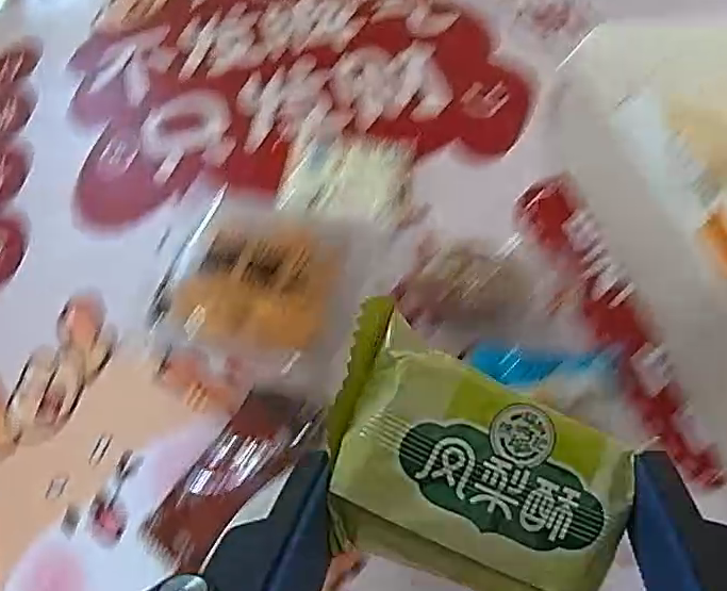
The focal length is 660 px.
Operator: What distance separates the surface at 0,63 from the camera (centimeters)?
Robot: 48 cm
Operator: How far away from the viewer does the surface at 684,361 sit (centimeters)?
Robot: 30 cm
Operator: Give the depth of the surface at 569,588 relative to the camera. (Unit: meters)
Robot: 0.10 m
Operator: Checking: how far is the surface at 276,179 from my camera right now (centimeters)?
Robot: 39 cm
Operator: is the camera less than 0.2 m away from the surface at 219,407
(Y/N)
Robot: N
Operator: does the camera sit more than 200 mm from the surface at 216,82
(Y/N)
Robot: Y
